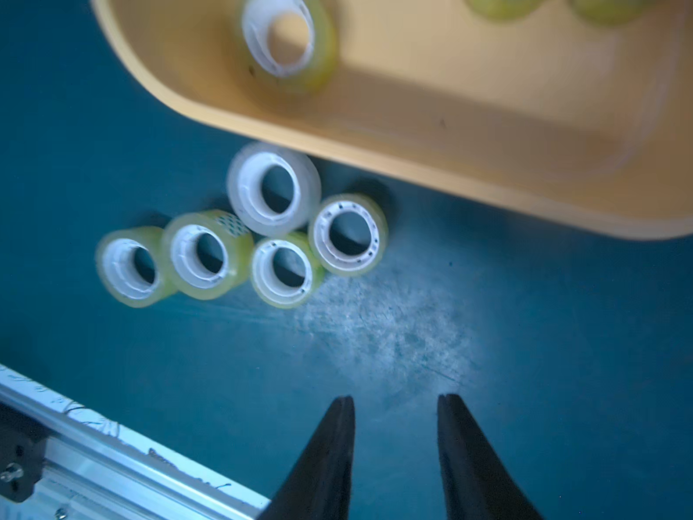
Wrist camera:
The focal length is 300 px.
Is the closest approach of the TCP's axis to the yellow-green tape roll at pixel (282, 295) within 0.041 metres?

no

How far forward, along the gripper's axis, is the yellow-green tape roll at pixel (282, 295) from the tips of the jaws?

Something like 3.4 inches.

